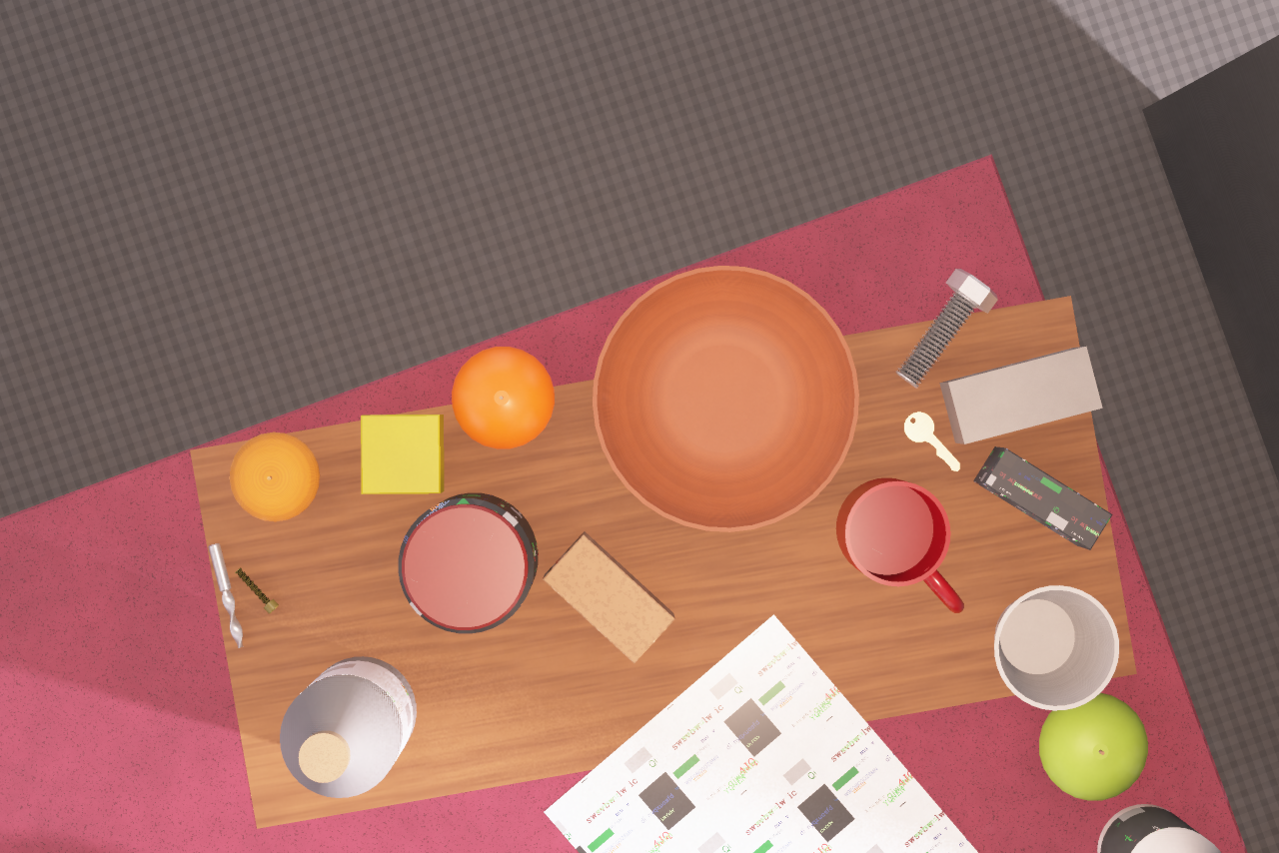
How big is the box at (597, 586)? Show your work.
Real size ≈ 8.5 cm
Endpoints: (562, 554), (655, 639)
Apparent size = sqrt((655 - 562)^2 + (639 - 554)^2) = 126 px
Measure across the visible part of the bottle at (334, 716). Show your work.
Real size ≈ 7.4 cm
Endpoints: (300, 694), (396, 758)
Apparent size = sqrt((396 - 300)^2 + (758 - 694)^2) = 115 px
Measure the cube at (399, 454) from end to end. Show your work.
Real size ≈ 5.5 cm
Endpoints: (361, 454), (443, 454)
Apparent size = 443 - 361 = 82 px
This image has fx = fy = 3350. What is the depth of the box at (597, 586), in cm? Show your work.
Depth = focal length * real size / apparent size = 3350 * 8.5 / 126 = 226.0 cm
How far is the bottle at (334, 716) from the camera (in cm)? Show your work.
Depth = focal length * real size / apparent size = 3350 * 7.4 / 115 = 215.6 cm
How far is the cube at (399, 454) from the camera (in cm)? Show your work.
Depth = focal length * real size / apparent size = 3350 * 5.5 / 82 = 224.7 cm
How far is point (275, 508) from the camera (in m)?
2.272
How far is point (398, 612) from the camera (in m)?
2.323
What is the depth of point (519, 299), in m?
2.964
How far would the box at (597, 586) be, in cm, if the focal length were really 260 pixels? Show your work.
Depth = focal length * real size / apparent size = 260 * 8.5 / 126 = 17.5 cm
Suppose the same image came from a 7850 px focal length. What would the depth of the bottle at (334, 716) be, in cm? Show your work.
Depth = focal length * real size / apparent size = 7850 * 7.4 / 115 = 505.1 cm
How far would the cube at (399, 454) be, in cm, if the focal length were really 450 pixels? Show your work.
Depth = focal length * real size / apparent size = 450 * 5.5 / 82 = 30.2 cm
